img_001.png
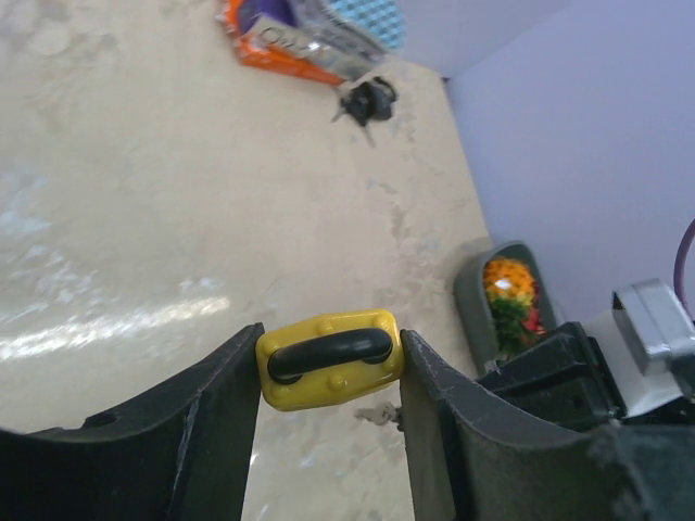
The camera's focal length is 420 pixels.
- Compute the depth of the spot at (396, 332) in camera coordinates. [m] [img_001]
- ~0.131 m.
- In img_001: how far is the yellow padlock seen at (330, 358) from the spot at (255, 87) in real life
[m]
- ~0.489 m.
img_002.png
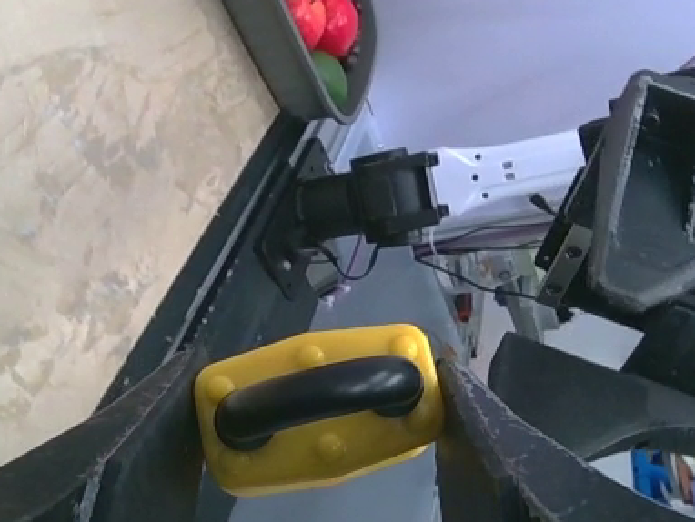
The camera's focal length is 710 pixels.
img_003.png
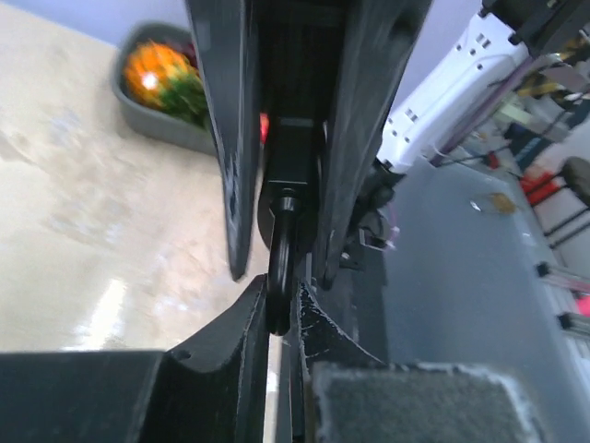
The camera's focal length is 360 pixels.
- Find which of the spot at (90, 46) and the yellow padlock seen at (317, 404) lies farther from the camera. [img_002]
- The spot at (90, 46).
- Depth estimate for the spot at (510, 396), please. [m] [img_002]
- ~0.262 m.
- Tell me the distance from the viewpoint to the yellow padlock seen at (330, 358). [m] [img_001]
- ~0.116 m.
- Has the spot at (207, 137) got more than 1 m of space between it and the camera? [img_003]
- No.
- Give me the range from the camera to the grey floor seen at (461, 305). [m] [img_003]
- ~0.594 m.
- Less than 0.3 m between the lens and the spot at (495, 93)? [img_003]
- No.
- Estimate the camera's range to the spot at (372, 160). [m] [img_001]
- ~0.654 m.
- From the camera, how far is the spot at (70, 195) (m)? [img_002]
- ~0.440 m.
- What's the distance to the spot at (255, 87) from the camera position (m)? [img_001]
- ~0.523 m.
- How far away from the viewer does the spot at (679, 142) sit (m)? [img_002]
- ~0.214 m.
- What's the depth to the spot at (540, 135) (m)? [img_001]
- ~0.828 m.
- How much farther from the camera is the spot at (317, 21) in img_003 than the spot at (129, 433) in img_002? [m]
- 0.022 m.
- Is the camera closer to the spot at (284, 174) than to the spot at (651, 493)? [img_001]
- No.
